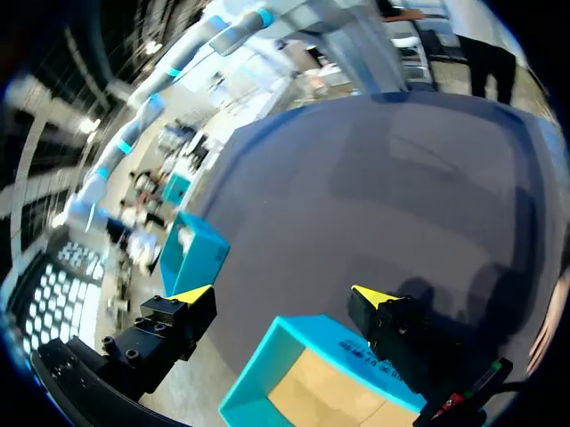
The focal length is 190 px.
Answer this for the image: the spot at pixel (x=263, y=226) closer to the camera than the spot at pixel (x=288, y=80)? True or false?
true
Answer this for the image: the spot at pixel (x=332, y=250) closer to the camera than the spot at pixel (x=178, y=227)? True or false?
true
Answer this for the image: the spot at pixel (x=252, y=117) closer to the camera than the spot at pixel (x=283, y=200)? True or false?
false
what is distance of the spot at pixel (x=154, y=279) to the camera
375.0 centimetres
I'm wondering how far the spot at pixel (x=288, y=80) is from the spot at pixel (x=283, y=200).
339.3 centimetres
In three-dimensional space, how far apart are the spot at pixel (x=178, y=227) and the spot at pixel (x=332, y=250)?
73.3 centimetres
